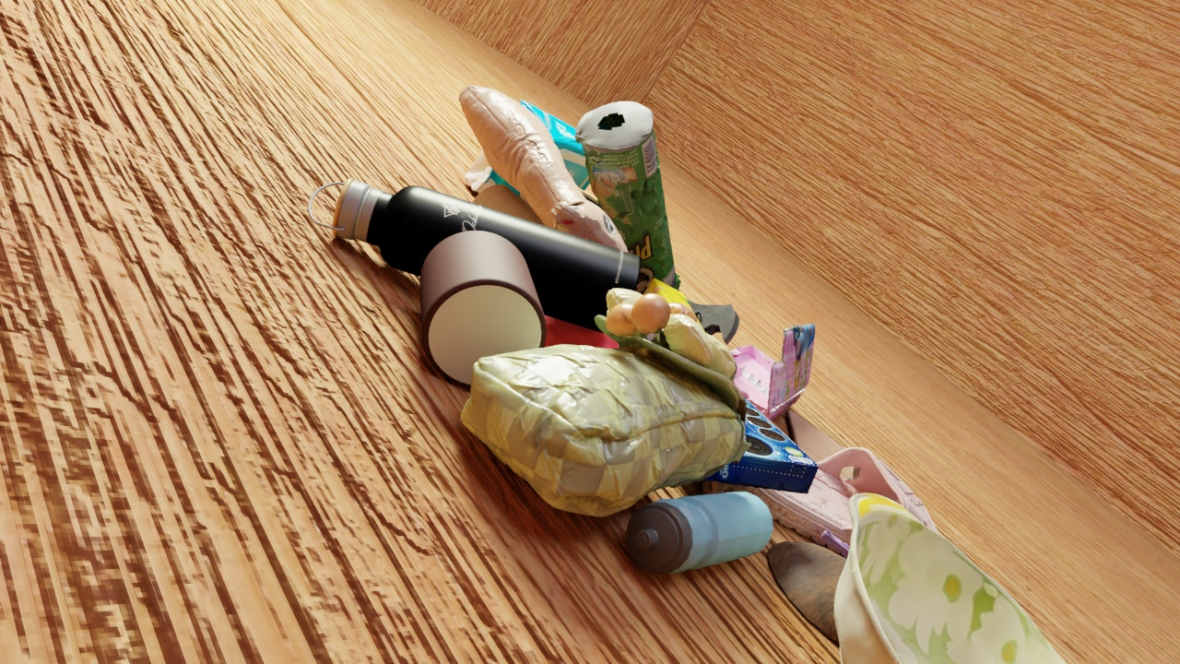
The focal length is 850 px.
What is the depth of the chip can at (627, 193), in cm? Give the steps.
Opposite edges: (625, 101), (654, 279)
Actual size across the view ≈ 17.6 cm
Size in the image = √((654 - 625)² + (279 - 101)²) = 180 px
Distance from the camera = focal length × actual size / size in the image = 850 × 17.6 / 180 = 83.1 cm
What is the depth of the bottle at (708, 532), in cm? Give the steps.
Opposite edges: (625, 542), (772, 522)
Actual size across the view ≈ 8.5 cm
Size in the image = √((772 - 625)² + (542 - 522)²) = 148 px
Distance from the camera = focal length × actual size / size in the image = 850 × 8.5 / 148 = 48.8 cm
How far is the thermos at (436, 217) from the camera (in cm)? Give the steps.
Opposite edges: (339, 196), (636, 288)
Actual size across the view ≈ 21.9 cm
Size in the image = √((636 - 339)² + (288 - 196)²) = 311 px
Distance from the camera = focal length × actual size / size in the image = 850 × 21.9 / 311 = 59.9 cm
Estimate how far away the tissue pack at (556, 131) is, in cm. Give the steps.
Opposite edges: (465, 175), (588, 175)
Actual size across the view ≈ 14.7 cm
Size in the image = 588 - 465 = 123 px
Distance from the camera = focal length × actual size / size in the image = 850 × 14.7 / 123 = 101.6 cm
